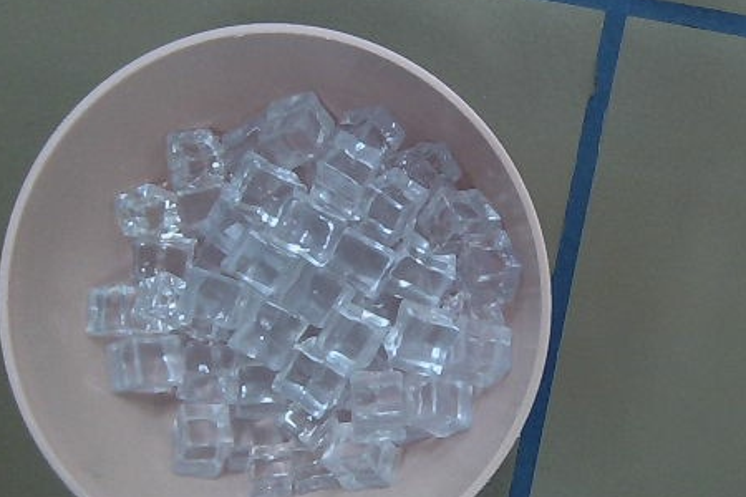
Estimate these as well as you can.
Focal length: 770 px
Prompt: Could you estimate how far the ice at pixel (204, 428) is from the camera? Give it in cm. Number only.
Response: 32.6

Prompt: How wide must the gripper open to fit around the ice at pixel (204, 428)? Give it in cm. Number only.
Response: 2.4

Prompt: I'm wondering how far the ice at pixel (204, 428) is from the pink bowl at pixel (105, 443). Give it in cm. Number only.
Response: 3.8

